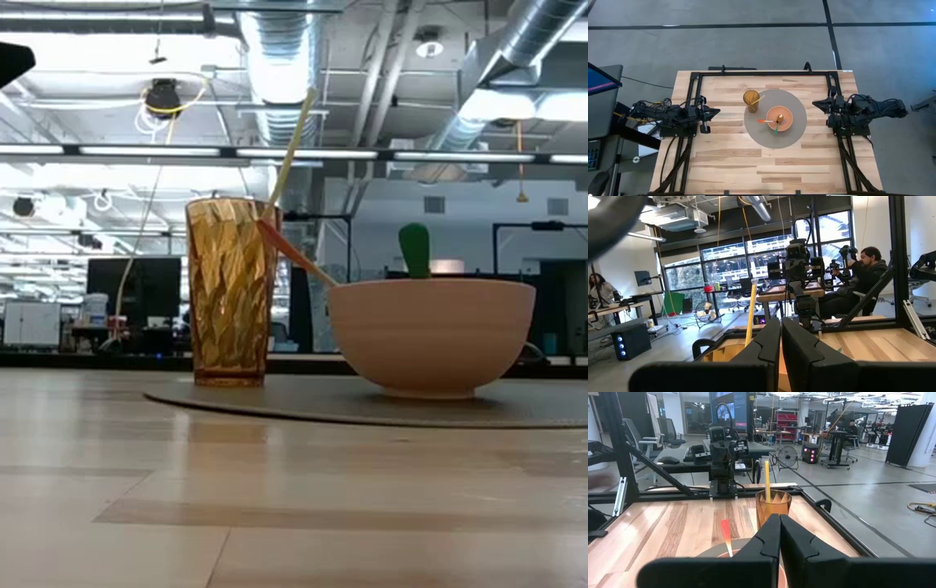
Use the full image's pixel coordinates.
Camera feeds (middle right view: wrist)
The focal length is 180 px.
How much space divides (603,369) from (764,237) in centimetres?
387.4

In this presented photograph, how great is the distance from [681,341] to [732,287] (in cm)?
174.1

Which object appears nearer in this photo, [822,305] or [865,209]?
[822,305]

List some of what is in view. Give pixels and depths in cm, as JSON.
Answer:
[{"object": "person", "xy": [869, 271], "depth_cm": 202.0}]

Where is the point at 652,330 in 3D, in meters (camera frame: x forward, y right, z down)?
(3.668, -2.233, 0.748)

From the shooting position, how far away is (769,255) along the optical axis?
447.8 cm

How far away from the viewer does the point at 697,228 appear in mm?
4561

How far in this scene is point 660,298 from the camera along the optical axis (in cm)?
445.7

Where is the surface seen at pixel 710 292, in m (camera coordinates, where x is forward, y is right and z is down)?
(4.370, -1.248, -0.027)

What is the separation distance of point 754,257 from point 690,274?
6.104ft

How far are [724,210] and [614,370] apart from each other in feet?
13.012

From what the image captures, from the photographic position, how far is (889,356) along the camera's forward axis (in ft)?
1.606

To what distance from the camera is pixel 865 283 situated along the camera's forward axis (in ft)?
6.635

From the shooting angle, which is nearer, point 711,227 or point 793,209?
point 793,209

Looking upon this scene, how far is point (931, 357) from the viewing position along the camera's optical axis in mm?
458

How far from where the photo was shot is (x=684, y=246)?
4907mm

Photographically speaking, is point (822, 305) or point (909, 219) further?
point (909, 219)

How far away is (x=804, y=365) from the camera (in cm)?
6.4
